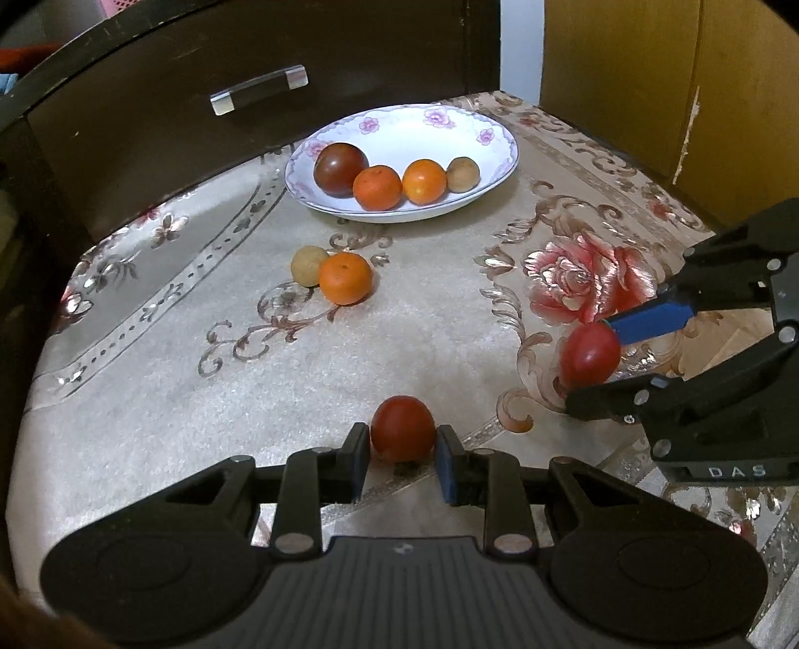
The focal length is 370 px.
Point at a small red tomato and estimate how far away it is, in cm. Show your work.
Pixel: (403, 427)
Edge pixels: (402, 395), (402, 464)
Apparent size = 464 - 395 = 69 px
True size: about 2.8 cm
Depth = focal length * true size / apparent size = 370 * 2.8 / 69 = 15.0 cm
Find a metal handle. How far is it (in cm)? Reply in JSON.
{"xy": [259, 90], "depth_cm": 25.1}
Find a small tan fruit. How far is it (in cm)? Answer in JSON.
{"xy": [463, 172], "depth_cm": 23.8}
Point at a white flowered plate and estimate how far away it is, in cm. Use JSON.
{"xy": [480, 145], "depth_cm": 27.5}
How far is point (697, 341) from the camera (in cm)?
17.3
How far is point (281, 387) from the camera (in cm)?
18.7
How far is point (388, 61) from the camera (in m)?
0.290
